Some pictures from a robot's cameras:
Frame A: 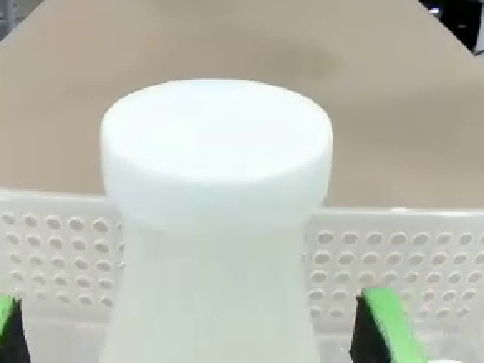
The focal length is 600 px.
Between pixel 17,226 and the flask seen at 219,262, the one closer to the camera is the flask seen at 219,262.
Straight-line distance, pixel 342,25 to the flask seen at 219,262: 717 mm.
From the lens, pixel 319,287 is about 297 mm away.
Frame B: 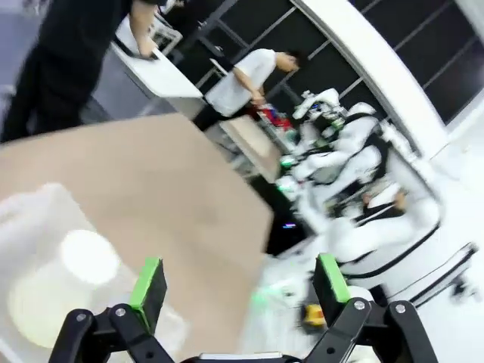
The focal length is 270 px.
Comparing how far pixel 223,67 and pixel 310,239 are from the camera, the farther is pixel 223,67.
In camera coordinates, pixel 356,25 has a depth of 3836 mm.
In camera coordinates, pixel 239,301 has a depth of 617 mm.
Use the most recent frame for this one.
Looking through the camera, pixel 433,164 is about 3911 mm away.
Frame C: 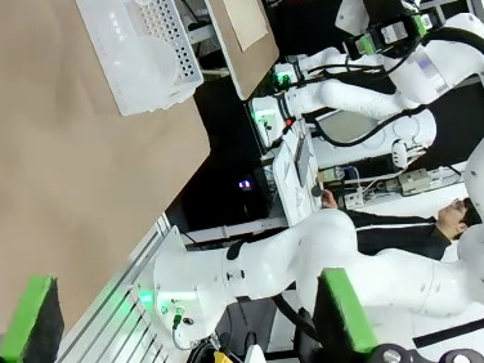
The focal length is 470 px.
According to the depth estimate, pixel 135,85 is 649 mm from the camera.
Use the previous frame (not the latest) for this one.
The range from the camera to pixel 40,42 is 733 mm.
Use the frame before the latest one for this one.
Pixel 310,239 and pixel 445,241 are 1950 mm apart.
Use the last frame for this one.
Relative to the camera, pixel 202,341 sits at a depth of 1013 mm.
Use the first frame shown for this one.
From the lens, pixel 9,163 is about 444 mm away.
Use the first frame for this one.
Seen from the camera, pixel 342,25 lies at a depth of 785 mm.
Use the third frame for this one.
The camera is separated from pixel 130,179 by 661 mm.
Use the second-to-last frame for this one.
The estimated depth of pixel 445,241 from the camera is 2615 mm.
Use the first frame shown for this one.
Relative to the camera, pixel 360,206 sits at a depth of 421 mm.
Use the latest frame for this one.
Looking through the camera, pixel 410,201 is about 4863 mm away.
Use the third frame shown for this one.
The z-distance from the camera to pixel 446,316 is 783 mm.
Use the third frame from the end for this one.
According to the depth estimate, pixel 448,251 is 287 mm from the camera.
